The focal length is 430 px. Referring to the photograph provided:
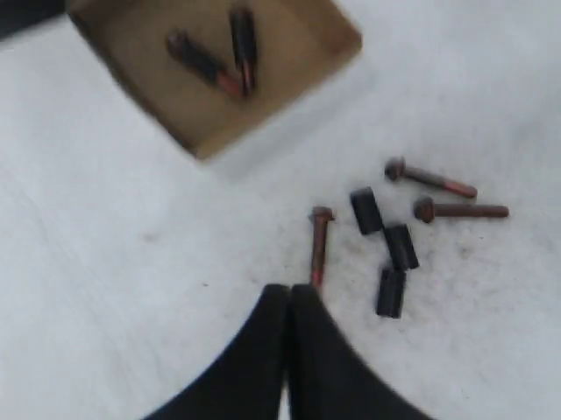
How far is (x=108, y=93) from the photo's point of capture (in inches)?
12.00

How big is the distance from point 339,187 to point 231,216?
0.263 feet

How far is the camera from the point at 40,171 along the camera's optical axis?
0.965 ft

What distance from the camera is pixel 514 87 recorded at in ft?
1.098

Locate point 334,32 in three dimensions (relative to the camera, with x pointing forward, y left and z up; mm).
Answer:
(299, -37, 109)

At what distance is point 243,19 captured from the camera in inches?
11.47

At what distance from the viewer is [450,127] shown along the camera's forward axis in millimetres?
326

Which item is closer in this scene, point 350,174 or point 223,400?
point 223,400

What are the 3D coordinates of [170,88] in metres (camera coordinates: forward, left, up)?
(0.304, 0.078, 0.072)

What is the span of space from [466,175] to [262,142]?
0.153 m

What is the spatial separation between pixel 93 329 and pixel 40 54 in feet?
0.629

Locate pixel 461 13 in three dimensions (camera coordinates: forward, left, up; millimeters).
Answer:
(338, -139, 138)

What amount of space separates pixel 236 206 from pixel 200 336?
0.091m

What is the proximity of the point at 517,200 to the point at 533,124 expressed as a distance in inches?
2.39

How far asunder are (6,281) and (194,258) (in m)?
0.120

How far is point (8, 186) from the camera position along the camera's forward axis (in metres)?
0.291

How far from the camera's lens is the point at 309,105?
31.8 cm

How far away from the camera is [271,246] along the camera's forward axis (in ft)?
0.993

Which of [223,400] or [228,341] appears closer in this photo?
[223,400]

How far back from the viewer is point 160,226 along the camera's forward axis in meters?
0.297
